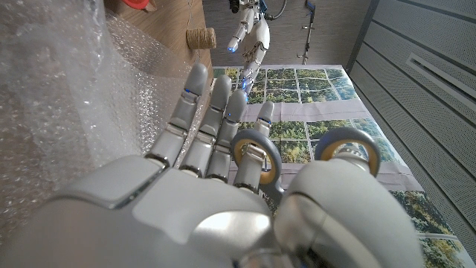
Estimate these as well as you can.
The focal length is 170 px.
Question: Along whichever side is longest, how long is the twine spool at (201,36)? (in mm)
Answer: About 114 millimeters.

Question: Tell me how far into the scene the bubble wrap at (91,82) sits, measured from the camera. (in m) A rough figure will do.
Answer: About 0.19 meters.

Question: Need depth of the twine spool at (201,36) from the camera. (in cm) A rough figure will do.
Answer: About 66 centimeters.

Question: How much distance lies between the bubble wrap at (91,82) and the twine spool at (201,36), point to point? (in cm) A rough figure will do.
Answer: About 57 centimeters.

